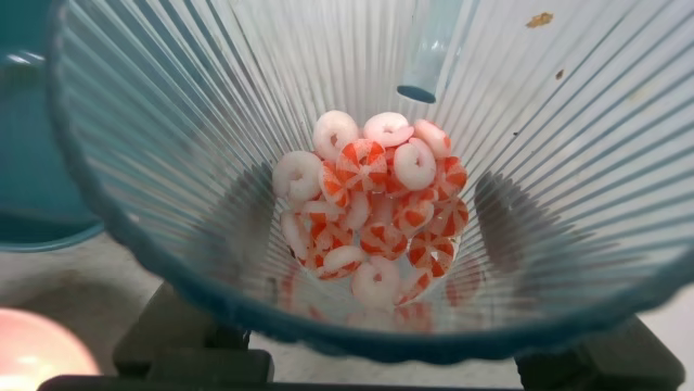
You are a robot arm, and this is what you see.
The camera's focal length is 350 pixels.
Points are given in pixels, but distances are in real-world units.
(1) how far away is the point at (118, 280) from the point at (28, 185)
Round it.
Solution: Approximately 0.11 m.
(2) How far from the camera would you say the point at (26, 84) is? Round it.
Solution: Around 0.31 m.
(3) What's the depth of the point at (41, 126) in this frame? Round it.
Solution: The camera is 0.31 m from the point at (41, 126).
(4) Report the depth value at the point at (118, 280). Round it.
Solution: Somewhere near 0.30 m.
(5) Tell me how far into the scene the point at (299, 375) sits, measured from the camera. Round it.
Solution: It's 0.33 m away.
